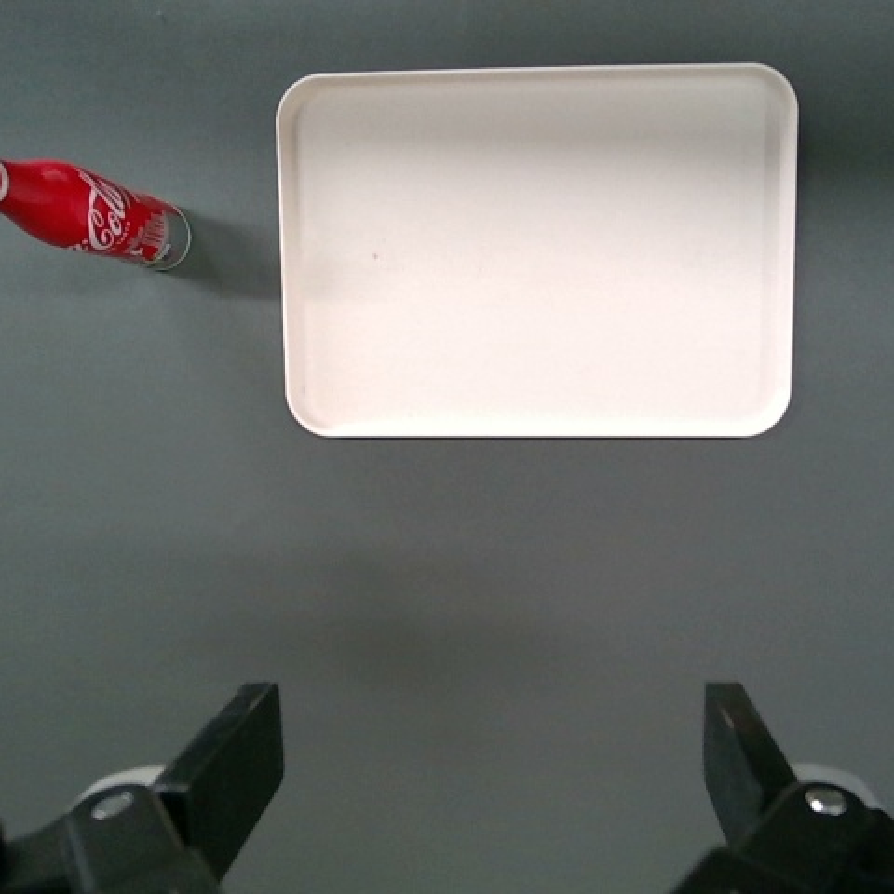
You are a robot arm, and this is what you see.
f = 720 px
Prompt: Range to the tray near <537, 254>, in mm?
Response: The tray near <537, 254> sits 535 mm from the camera.

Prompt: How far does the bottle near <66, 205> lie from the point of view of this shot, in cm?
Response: The range from the camera to the bottle near <66, 205> is 43.2 cm.

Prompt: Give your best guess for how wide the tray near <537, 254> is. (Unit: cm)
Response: Width-wise, the tray near <537, 254> comes in at 27.0 cm.

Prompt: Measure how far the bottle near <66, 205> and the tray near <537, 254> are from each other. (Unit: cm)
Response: The distance of the bottle near <66, 205> from the tray near <537, 254> is about 30.5 cm.

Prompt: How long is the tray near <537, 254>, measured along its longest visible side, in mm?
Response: Taking its longest dimension, the tray near <537, 254> measures about 383 mm.

